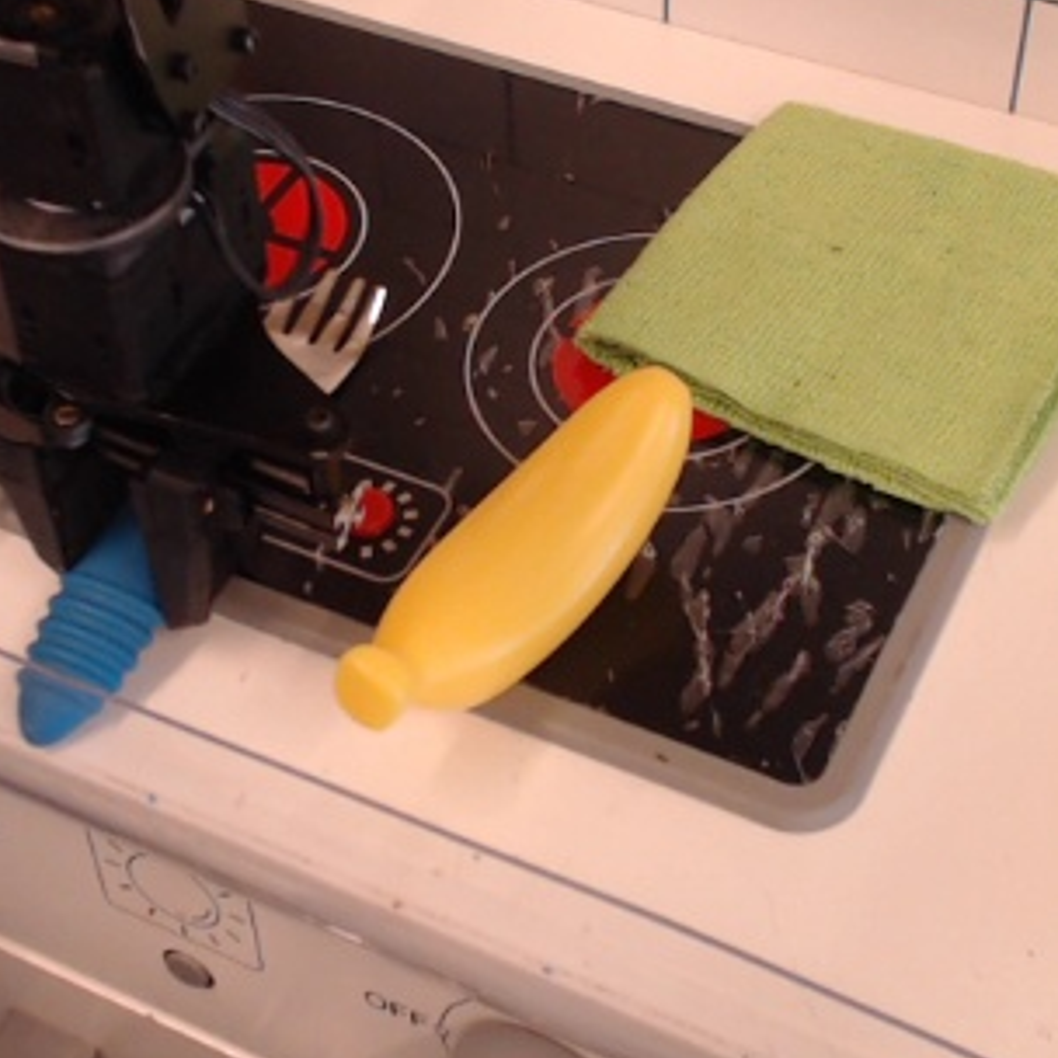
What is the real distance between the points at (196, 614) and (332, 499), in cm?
4.7
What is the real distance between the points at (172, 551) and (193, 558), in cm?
0.5
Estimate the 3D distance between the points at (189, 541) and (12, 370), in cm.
4.9
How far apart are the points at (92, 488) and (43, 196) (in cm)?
9.4
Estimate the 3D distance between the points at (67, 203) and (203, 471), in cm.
6.3
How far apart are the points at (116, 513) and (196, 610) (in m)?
0.04
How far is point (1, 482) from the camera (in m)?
0.43
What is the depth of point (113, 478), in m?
0.45
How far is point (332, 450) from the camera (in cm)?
38.9
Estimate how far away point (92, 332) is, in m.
0.38
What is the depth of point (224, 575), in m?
0.44
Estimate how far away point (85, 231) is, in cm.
36.1
